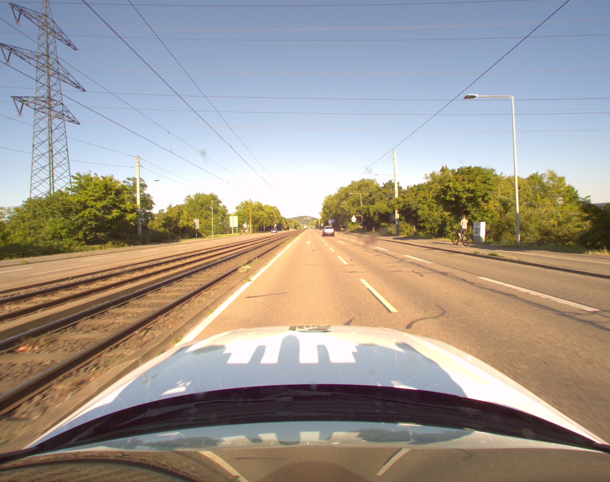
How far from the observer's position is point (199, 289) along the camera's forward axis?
6836mm

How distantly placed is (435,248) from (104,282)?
56.2 ft

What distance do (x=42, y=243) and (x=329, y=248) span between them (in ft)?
82.7

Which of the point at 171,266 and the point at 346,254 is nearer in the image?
the point at 171,266

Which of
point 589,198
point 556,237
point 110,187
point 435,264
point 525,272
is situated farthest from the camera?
point 110,187

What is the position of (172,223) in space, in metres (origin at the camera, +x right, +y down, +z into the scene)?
(-23.48, -3.17, 46.09)

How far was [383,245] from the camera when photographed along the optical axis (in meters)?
20.1

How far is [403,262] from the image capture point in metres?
10.7

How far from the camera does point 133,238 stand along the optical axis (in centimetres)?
3235

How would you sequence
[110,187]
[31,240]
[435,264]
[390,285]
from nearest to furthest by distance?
1. [390,285]
2. [435,264]
3. [31,240]
4. [110,187]

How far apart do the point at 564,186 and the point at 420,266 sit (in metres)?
46.3

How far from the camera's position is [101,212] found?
27.1m

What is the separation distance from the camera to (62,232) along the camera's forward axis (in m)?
23.5

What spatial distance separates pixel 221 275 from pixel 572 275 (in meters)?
10.9

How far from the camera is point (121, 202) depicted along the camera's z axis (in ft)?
91.4

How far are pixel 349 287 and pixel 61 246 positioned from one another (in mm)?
28223

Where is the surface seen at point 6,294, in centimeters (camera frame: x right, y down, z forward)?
(-800, 141, 713)

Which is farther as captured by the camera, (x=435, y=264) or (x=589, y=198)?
(x=589, y=198)

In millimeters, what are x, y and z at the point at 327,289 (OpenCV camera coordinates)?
(556, 1176, 6484)

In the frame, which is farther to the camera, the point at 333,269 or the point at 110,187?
the point at 110,187

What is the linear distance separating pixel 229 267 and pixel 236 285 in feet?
15.5

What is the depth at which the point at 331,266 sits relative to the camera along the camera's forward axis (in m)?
10.1

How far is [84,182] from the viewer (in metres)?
26.2
